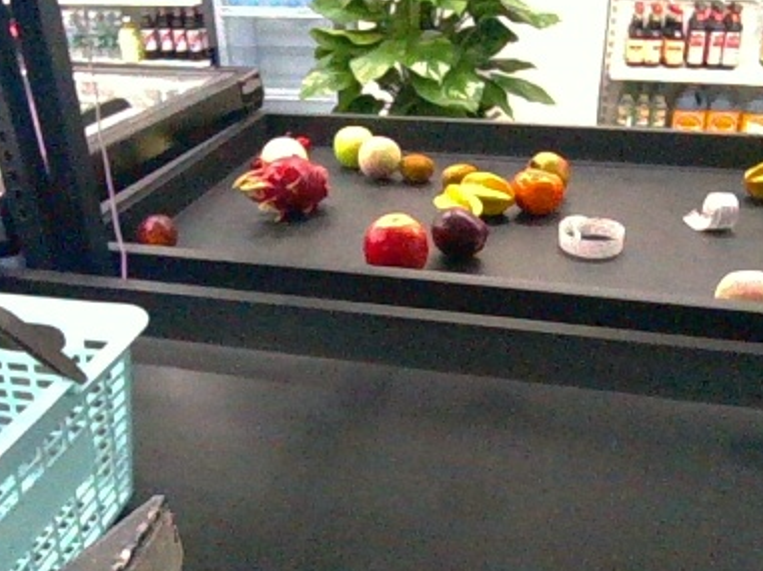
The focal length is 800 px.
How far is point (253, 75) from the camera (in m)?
1.645
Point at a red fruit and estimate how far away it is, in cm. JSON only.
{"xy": [393, 237], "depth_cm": 113.4}
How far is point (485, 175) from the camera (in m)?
1.339
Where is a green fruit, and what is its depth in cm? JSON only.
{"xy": [349, 137], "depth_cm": 153.9}
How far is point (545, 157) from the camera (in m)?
1.385
